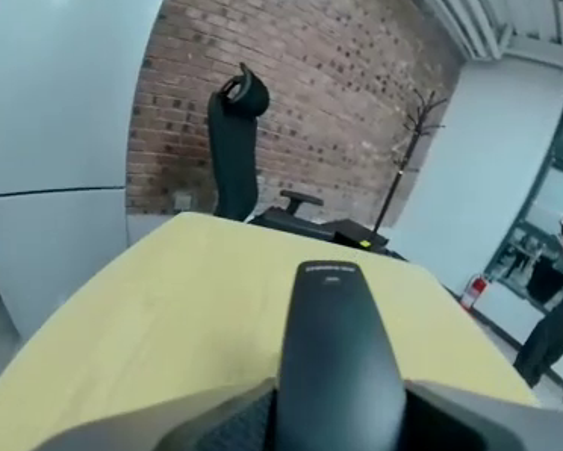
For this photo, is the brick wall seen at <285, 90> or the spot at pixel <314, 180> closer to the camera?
Going with the brick wall seen at <285, 90>.
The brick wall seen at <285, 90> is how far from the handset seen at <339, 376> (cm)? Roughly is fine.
They're about 152 centimetres apart.
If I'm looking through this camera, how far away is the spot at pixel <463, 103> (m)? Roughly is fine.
It's 1.86 metres away.
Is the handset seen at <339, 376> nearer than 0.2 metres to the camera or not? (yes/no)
yes
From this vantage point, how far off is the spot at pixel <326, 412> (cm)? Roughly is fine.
Roughly 6 centimetres.
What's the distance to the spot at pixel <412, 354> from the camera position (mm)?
The depth is 211 millimetres.
